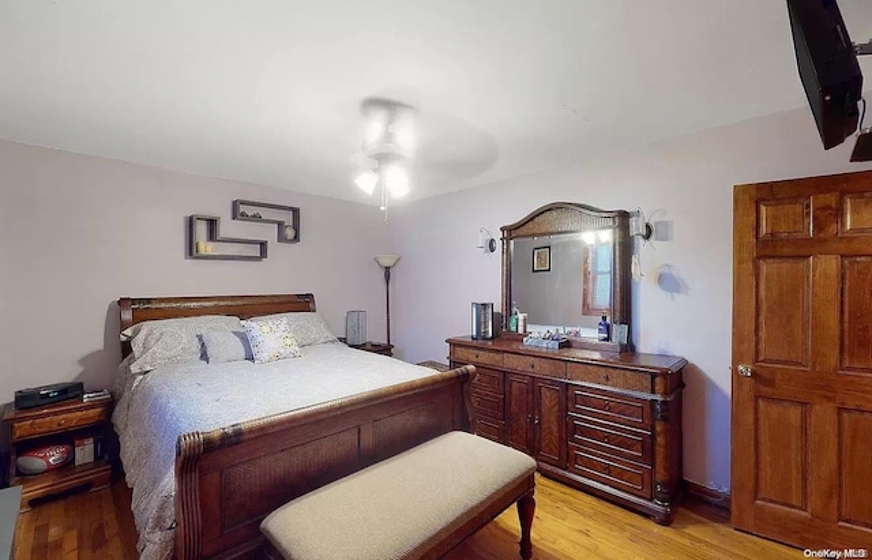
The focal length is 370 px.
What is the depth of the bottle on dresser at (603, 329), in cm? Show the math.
Endpoints: (604, 313), (604, 341)
True size: about 20.7 cm
Apparent size = 341 - 313 = 28 px
Depth = focal length * true size / apparent size = 370 * 20.7 / 28 = 273.5 cm
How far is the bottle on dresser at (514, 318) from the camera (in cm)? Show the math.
Endpoints: (515, 301), (512, 333)
True size: about 28.1 cm
Apparent size = sqrt((515 - 512)^2 + (333 - 301)^2) = 32 px
Depth = focal length * true size / apparent size = 370 * 28.1 / 32 = 324.9 cm
